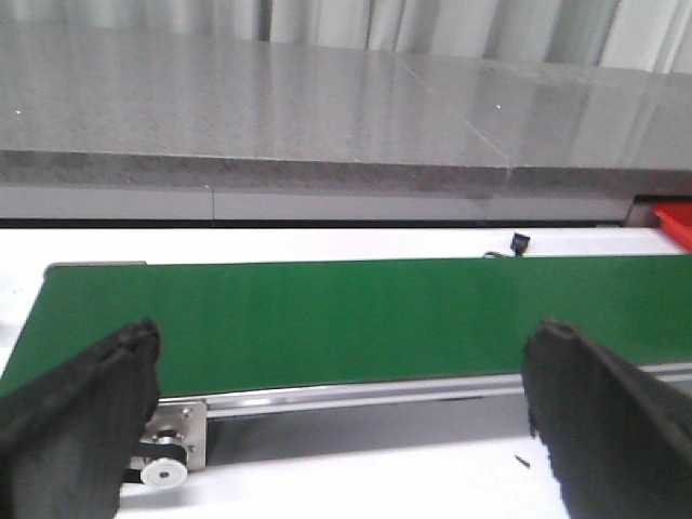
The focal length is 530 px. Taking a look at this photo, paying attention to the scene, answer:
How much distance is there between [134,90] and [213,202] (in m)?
0.256

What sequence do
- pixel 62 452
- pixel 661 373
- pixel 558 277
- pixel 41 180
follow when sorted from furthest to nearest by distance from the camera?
pixel 41 180
pixel 558 277
pixel 661 373
pixel 62 452

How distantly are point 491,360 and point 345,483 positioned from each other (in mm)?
140

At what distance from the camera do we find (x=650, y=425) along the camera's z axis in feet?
0.232

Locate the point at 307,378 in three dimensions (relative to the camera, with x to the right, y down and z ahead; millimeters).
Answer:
(-27, 99, 368)

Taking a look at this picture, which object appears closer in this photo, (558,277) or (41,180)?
(558,277)

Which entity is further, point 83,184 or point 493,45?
point 493,45

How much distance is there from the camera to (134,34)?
107.0cm

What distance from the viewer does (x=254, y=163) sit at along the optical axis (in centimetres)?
61.9

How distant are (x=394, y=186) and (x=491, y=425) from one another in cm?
32.1

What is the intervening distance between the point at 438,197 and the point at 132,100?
439mm

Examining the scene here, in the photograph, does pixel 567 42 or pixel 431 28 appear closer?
pixel 431 28

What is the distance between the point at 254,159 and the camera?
2.021ft

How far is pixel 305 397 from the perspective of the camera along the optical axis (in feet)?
1.192

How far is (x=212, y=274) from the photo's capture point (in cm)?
46.0

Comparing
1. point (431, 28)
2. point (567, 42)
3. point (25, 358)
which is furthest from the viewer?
point (567, 42)

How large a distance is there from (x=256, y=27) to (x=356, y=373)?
98.8 cm

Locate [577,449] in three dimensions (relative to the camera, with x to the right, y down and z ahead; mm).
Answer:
(38, 35, 88)

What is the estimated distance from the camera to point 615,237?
0.751 meters

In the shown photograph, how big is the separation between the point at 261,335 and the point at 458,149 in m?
0.425

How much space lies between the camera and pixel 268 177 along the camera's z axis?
631 mm

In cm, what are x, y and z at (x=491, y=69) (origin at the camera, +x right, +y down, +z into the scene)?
(32.1, -36.9, 118.6)

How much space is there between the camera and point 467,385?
1.278ft
